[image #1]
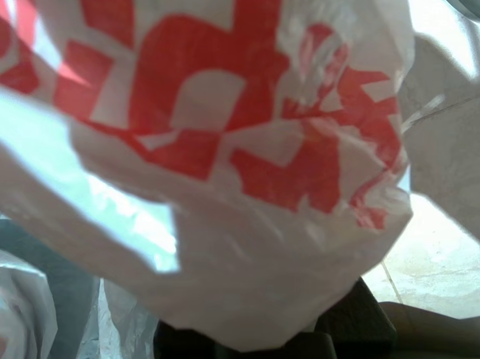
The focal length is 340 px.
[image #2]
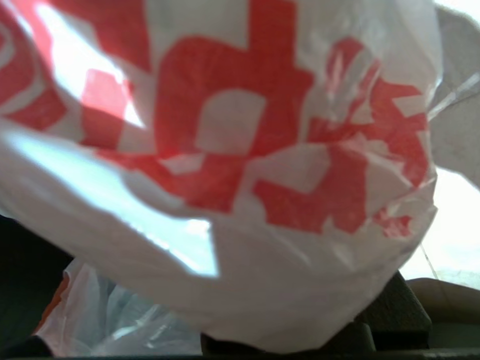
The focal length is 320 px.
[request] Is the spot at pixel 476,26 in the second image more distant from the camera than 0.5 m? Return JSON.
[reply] {"result": false}
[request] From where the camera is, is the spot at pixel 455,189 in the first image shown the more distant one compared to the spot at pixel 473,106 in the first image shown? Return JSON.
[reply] {"result": true}
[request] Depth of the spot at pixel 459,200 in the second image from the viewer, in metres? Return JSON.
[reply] {"result_m": 0.355}
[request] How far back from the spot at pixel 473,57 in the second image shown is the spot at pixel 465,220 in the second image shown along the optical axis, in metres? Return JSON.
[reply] {"result_m": 0.109}
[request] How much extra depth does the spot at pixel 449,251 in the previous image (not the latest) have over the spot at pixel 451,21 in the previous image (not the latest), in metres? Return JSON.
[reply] {"result_m": 0.137}
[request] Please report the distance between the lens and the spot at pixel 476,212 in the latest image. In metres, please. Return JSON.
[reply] {"result_m": 0.359}
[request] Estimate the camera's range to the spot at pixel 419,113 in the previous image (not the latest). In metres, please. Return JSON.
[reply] {"result_m": 0.322}
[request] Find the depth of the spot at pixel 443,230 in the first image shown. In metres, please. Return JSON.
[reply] {"result_m": 0.396}
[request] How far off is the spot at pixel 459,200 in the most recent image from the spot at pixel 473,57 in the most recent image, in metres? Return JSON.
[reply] {"result_m": 0.169}
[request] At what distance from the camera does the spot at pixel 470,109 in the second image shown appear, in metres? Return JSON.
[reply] {"result_m": 0.290}
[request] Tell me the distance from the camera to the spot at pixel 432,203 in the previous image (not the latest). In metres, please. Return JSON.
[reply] {"result_m": 0.377}
